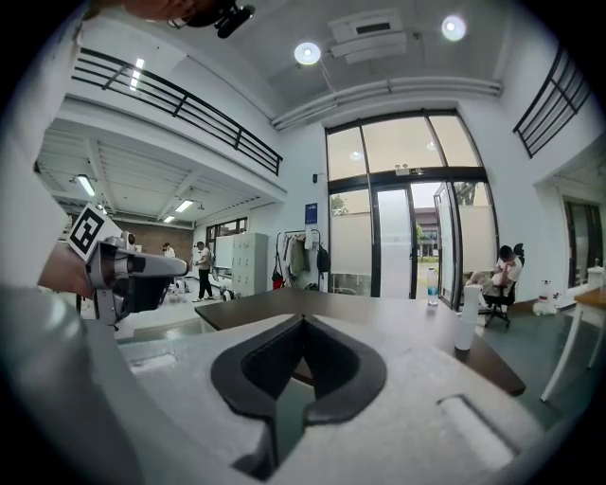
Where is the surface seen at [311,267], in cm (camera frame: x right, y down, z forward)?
(11.4, 48.1, 289.9)

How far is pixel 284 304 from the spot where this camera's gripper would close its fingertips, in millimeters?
755

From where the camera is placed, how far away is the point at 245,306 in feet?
2.361

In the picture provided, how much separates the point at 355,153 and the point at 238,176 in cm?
255.0

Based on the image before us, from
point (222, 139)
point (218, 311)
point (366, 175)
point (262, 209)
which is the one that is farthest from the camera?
point (262, 209)

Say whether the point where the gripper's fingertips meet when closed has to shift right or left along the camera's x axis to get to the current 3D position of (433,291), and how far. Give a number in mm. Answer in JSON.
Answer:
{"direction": "right", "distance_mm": 737}

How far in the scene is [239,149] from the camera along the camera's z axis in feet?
7.707

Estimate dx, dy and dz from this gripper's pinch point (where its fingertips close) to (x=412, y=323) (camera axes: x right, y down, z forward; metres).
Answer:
(0.463, 0.286, 0.376)

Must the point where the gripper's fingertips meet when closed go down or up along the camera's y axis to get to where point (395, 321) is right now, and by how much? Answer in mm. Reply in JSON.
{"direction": "down", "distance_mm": 287}

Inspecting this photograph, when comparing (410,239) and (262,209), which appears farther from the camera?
(262,209)

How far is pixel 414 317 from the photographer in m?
0.529

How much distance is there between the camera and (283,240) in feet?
9.836

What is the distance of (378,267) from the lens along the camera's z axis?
255.2 centimetres

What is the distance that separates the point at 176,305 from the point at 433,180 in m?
6.270

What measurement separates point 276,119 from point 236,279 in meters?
4.395

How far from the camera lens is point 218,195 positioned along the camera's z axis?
10.814ft

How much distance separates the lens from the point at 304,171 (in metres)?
3.139

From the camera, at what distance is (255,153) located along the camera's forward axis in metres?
2.709

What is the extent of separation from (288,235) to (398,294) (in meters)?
2.464

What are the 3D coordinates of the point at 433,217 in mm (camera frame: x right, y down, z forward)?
(2614, -548, 2341)

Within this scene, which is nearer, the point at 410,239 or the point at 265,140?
the point at 410,239

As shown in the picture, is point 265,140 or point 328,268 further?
point 265,140

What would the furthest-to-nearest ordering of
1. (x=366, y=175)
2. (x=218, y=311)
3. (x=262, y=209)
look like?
(x=262, y=209) → (x=366, y=175) → (x=218, y=311)

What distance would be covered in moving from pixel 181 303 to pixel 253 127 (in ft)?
15.337

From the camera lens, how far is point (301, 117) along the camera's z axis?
2.988m

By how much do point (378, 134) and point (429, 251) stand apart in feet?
9.224

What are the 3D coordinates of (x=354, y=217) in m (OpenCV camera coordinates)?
(1.015, -0.552, 2.851)
